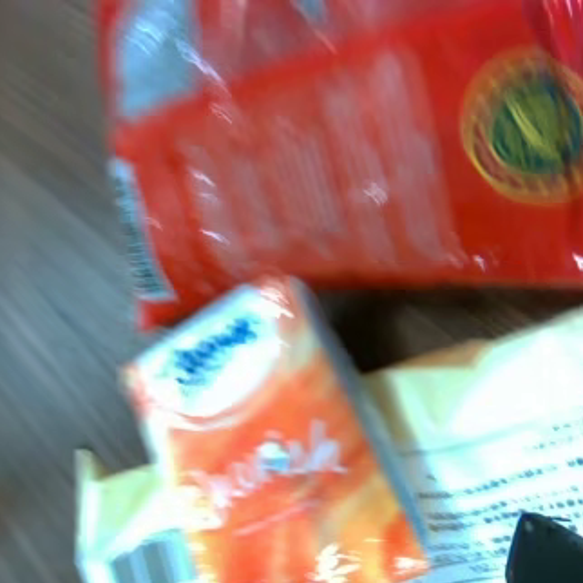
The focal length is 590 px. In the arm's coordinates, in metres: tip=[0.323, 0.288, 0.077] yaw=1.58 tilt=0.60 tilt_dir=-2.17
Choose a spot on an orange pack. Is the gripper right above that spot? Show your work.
Orange pack: at (261, 426)
Going straight down, the gripper lands at: (312, 469)
Gap right in the picture: about -0.012 m
Gap up in the picture: about 0.008 m
Picture right, in the arm's axes = (cos(yaw), sin(yaw)) = (cos(1.58), sin(1.58)) = (-0.009, 1.000)
Picture up, in the arm's axes = (-sin(yaw), cos(yaw)) = (-1.000, -0.009)
Move = gap right * picture right + gap up * picture up = -0.012 * (-0.009, 1.000) + 0.008 * (-1.000, -0.009) = (-0.008, -0.012) m
New position = tip + move = (0.323, 0.288) + (-0.008, -0.012) = (0.315, 0.276) m
Distance to move = sqrt((-0.008)^2 + (-0.012)^2) = 0.014 m
Lined up (within 0.02 m)? 0.014 < 0.02, so yes
